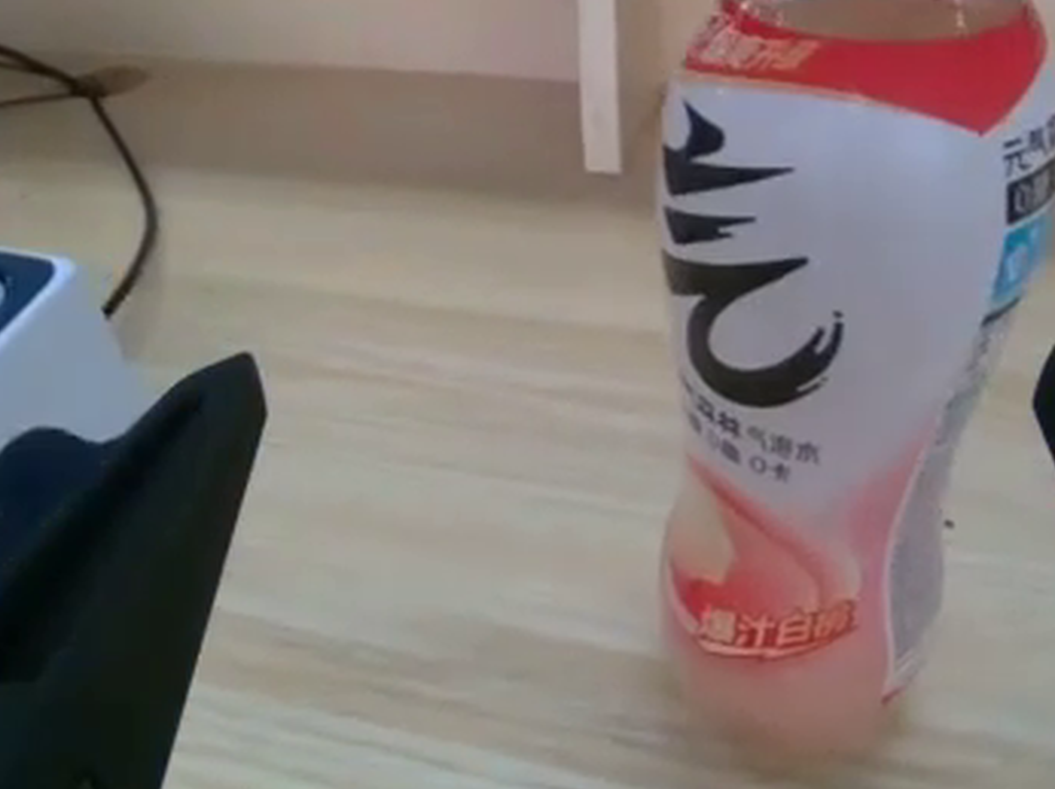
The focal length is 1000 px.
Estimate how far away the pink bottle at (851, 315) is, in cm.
16.3
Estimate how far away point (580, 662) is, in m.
0.274
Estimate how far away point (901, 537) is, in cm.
19.7
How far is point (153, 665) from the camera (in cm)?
9.0
